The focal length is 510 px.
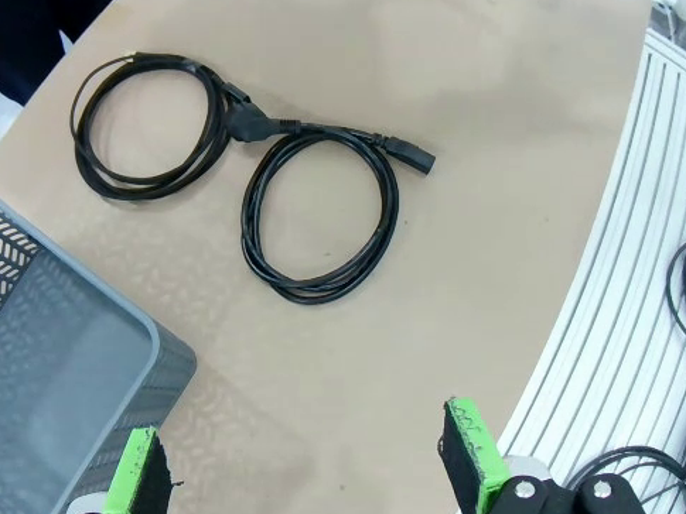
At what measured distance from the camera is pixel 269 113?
1.582ft

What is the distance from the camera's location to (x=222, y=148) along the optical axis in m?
0.47

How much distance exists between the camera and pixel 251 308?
433 mm

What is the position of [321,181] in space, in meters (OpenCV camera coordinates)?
(-0.019, -0.069, 0.463)

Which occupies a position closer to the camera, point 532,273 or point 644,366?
point 532,273

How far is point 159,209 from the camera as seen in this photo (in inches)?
17.94

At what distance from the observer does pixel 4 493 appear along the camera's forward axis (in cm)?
37.5

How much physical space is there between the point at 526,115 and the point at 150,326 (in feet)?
1.33

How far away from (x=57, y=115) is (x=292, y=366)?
1.223 feet

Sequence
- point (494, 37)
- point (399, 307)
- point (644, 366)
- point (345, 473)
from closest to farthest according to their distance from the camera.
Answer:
point (345, 473) < point (399, 307) < point (494, 37) < point (644, 366)

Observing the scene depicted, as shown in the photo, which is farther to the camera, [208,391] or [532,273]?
[532,273]

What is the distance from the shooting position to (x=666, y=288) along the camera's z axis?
58.7 centimetres

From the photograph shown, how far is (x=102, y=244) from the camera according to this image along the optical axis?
447 millimetres

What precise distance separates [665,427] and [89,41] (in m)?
0.85

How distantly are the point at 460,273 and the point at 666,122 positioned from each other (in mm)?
499

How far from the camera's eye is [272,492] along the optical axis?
0.39 meters

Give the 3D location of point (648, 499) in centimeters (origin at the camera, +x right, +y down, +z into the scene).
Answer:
(39.4, 30.0, 51.5)

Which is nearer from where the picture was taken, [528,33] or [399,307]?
[399,307]

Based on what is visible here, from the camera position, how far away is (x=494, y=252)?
44.7cm

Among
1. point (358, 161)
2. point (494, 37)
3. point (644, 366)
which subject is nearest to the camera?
point (358, 161)

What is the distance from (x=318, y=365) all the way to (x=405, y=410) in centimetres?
8.2

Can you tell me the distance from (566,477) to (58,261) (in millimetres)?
610

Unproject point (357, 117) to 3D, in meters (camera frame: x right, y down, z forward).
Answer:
(0.015, -0.134, 0.481)
